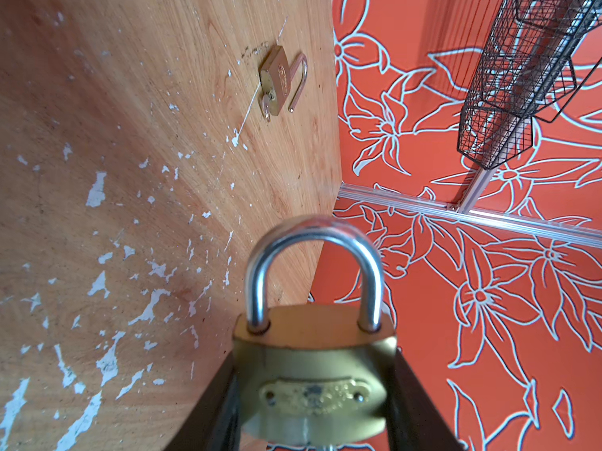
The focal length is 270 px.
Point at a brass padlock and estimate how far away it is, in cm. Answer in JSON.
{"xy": [313, 355], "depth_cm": 7.1}
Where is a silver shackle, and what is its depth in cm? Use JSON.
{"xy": [308, 227], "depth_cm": 6.8}
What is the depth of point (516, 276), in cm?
76.2
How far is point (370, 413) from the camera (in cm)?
7.8
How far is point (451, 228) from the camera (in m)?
0.859
